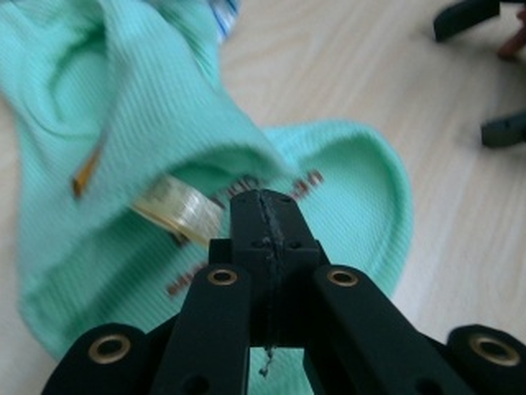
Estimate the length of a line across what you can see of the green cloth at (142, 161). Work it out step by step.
Real size: about 16.5 cm
Opposite edges: (21, 181), (364, 125)
Size in the image = sqrt((364 - 21)^2 + (181 - 125)^2) = 348 px
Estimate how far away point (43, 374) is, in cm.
12.3
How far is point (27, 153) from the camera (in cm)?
16.1
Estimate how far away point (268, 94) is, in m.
0.21
